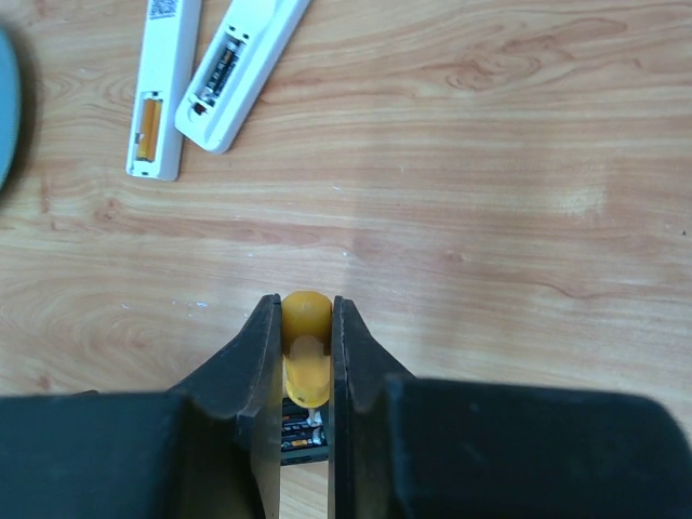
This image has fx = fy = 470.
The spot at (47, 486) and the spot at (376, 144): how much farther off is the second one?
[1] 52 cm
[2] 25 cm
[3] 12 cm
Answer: [2]
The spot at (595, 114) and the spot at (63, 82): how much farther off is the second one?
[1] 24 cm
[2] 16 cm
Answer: [2]
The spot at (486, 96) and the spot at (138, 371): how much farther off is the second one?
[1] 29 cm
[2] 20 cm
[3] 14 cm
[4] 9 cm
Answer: [4]
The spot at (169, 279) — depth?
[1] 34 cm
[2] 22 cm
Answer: [1]
